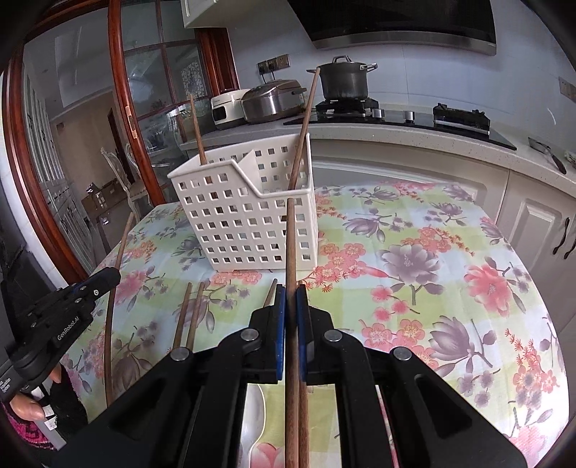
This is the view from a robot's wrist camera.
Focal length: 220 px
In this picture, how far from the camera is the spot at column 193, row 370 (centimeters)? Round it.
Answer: 6 cm from the camera.
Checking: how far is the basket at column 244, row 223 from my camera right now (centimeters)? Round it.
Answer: That's 24 cm.
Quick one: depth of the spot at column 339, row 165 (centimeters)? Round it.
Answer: Somewhere near 67 cm.
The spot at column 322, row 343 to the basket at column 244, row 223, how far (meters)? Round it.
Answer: Somewhere around 0.18 m.
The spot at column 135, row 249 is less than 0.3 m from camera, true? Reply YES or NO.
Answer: NO
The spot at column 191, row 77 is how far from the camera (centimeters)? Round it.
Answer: About 117 cm from the camera.
